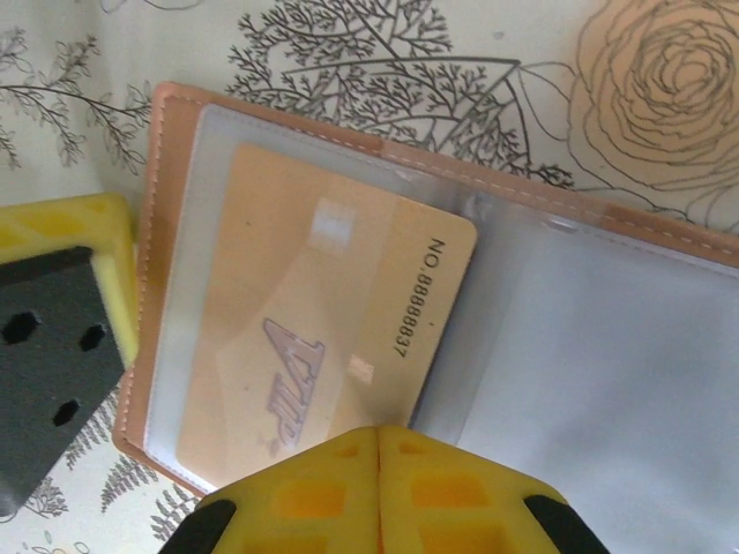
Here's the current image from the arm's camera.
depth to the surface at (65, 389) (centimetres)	9.1
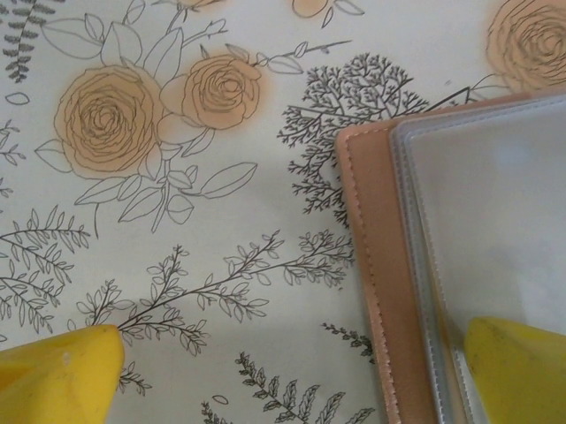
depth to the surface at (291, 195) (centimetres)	11.1
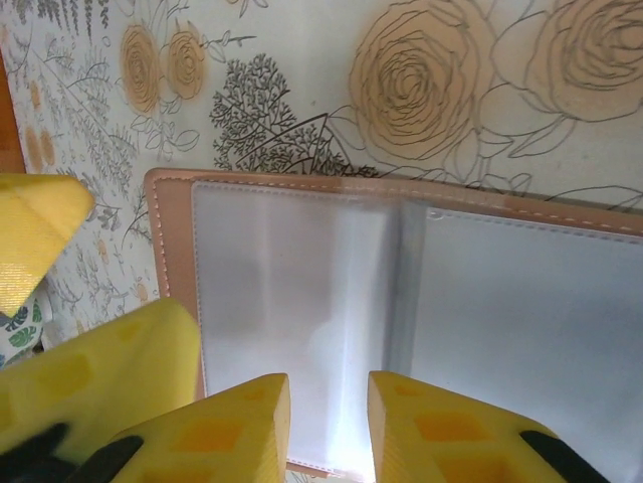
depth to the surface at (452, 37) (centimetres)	9.0
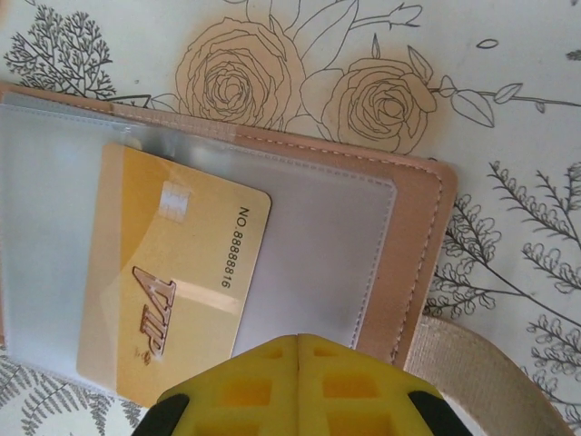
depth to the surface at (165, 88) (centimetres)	10.9
